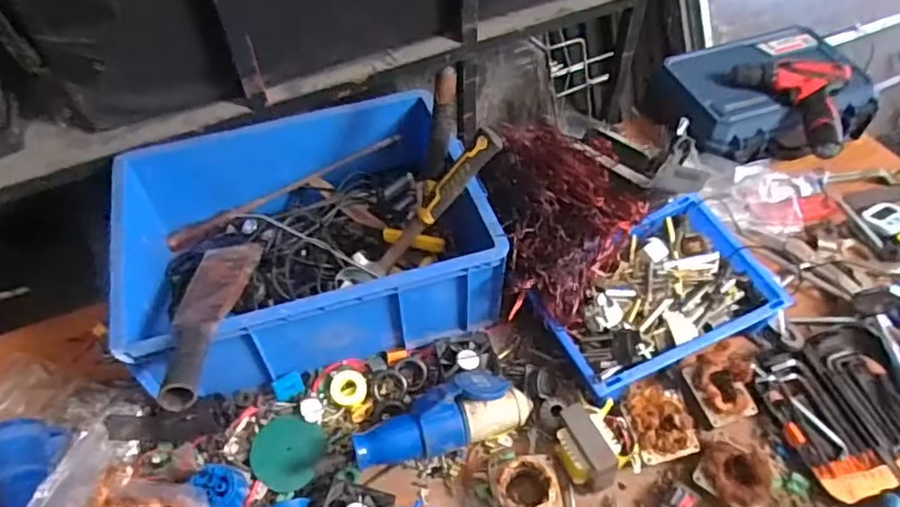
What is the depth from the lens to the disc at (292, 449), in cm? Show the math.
Edges: (248, 454), (325, 454)
Physical span parallel to the image plane ~ 9.8 cm
Span in pixels = 325 - 248 = 77 px
Focal length ~ 620 px
Depth = focal length * physical span / span in pixels = 620 * 9.8 / 77 = 78.9 cm
